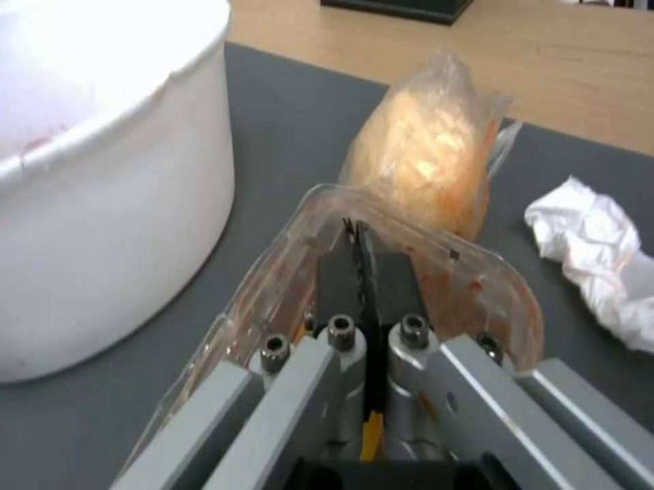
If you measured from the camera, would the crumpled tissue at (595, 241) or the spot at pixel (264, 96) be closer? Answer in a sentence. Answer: In the comparison between the crumpled tissue at (595, 241) and the spot at pixel (264, 96), the closer to the camera is the crumpled tissue at (595, 241).
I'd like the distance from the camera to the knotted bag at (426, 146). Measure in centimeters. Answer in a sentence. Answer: From the lens, the knotted bag at (426, 146) is about 16.5 cm away.
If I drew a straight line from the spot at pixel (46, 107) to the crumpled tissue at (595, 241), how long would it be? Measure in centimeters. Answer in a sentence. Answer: A straight line from the spot at pixel (46, 107) to the crumpled tissue at (595, 241) would be 36.9 cm long.
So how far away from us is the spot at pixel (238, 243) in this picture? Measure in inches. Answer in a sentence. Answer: From the viewpoint of this photo, the spot at pixel (238, 243) is 8.4 in away.
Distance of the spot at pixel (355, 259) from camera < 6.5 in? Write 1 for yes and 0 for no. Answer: 1
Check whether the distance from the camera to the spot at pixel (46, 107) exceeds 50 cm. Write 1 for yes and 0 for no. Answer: 0
